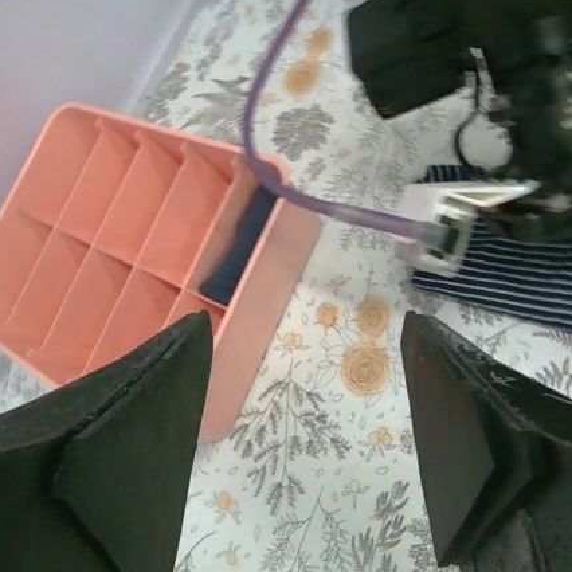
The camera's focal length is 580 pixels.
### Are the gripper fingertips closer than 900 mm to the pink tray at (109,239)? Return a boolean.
True

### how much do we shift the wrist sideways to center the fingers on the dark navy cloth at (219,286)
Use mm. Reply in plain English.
It comes to 72 mm to the left.

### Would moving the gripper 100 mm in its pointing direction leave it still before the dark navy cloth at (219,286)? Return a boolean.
True

